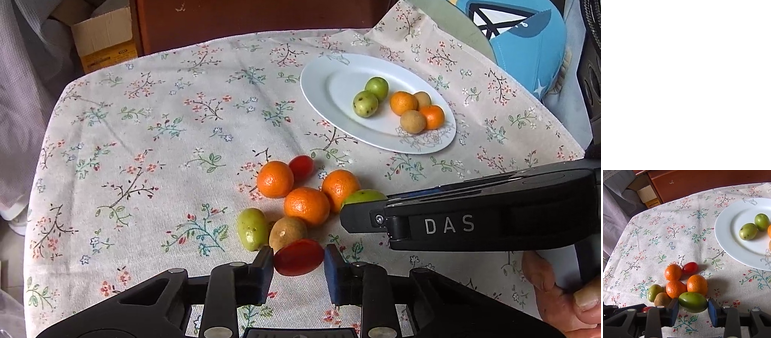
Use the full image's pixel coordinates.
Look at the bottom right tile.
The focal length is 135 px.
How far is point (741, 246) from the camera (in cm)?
21.8
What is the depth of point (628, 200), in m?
0.505
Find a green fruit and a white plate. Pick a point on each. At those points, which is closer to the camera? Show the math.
Green fruit: pixel (693, 302), depth ≈ 13.4 cm
White plate: pixel (727, 238), depth ≈ 23.3 cm
Comparison: 13.4 < 23.3
Answer: green fruit
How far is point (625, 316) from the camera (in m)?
0.081
